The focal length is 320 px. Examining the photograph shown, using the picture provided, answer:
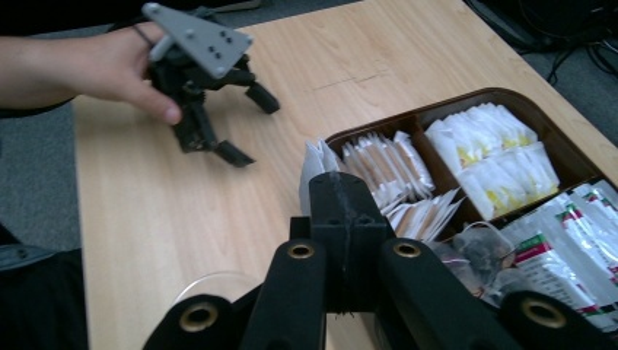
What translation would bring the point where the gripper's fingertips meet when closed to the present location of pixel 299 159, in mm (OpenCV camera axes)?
(-19, -24, 248)

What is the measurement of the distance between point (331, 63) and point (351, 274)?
15.78 inches

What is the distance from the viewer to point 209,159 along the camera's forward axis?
1.162 ft

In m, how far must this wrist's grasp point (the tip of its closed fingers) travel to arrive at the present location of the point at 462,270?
0.179

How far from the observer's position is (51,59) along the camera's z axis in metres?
0.273

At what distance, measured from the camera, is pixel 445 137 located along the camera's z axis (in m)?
0.336

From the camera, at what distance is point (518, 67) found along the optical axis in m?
0.452

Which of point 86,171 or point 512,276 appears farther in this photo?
point 86,171

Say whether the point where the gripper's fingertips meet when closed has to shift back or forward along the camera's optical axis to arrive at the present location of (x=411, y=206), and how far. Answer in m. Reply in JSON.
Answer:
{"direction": "forward", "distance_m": 0.167}

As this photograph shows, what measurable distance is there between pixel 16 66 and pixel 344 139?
0.974 feet

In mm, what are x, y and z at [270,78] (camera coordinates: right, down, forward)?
(-51, -128, 421)

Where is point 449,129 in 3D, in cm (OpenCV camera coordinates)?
(15.2, -4.9, 33.9)

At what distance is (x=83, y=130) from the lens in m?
0.365

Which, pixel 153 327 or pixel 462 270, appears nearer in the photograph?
pixel 462 270

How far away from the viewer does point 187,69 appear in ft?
0.921

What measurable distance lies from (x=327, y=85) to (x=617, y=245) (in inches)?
13.04

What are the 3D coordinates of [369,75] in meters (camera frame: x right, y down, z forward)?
(0.083, -0.135, 0.430)

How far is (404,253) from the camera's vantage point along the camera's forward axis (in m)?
0.074

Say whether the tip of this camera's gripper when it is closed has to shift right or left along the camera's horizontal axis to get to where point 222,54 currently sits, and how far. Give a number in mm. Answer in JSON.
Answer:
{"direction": "left", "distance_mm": 84}

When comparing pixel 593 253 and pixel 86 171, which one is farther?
pixel 86 171

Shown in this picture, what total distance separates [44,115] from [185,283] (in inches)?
49.39

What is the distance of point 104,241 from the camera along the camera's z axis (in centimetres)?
30.3

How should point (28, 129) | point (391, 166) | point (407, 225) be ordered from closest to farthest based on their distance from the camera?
point (407, 225)
point (391, 166)
point (28, 129)

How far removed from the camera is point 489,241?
0.252 meters

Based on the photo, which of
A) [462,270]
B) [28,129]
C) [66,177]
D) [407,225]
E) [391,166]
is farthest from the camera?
[28,129]

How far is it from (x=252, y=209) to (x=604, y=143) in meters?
0.435
